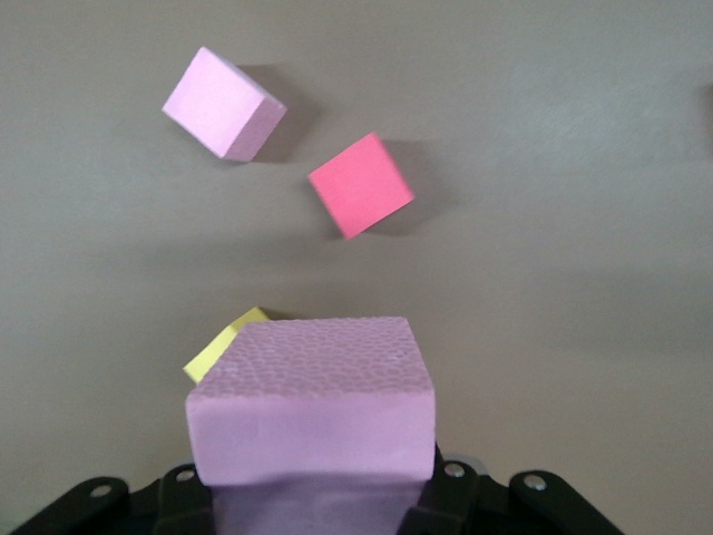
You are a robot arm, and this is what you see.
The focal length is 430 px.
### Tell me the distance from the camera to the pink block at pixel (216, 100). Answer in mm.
332

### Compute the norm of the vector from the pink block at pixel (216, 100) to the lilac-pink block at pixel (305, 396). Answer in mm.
298

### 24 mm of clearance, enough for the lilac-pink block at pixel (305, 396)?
No

